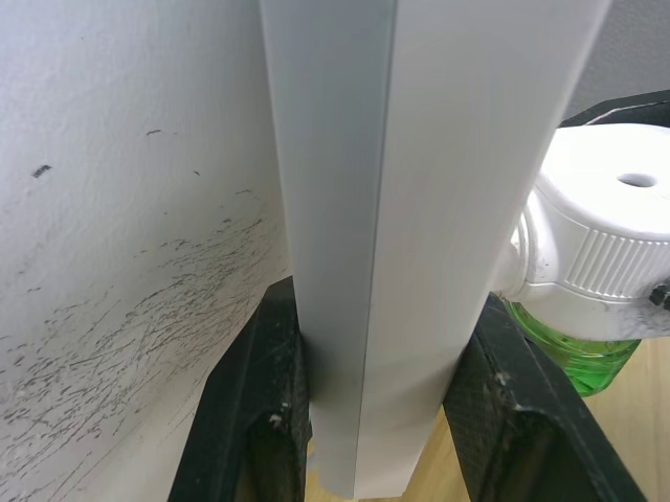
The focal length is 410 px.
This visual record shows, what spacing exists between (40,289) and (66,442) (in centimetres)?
5.4

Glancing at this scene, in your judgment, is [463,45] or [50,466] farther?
[50,466]

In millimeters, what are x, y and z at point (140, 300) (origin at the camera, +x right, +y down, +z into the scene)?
(-52, 15, 113)

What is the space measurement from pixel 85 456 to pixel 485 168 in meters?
0.137

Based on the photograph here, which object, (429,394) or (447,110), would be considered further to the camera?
(429,394)

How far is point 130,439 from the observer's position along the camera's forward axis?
0.456 feet

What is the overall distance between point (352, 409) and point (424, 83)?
5.7 cm

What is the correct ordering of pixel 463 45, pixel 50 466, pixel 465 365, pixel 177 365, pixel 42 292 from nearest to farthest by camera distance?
pixel 463 45 < pixel 465 365 < pixel 42 292 < pixel 50 466 < pixel 177 365

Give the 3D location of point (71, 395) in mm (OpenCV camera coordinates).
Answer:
(-68, 39, 108)

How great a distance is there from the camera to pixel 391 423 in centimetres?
7.9

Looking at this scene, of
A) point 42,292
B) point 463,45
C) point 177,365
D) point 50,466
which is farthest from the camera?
point 177,365

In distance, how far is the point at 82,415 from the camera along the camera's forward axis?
11.4cm

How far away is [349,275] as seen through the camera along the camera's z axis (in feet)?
0.186

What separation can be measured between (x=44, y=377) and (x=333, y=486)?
0.074 meters

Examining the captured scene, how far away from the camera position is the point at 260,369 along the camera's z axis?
2.45 inches

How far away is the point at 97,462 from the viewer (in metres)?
0.129

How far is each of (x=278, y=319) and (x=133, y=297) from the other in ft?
0.195

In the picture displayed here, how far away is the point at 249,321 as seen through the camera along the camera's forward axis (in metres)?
0.072

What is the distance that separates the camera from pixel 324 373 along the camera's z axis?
71 millimetres

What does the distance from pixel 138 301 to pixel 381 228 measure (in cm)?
8.6

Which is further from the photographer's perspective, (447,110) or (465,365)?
(465,365)

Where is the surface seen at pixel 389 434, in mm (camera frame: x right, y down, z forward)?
(11, 38, 83)

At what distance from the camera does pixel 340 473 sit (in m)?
0.098
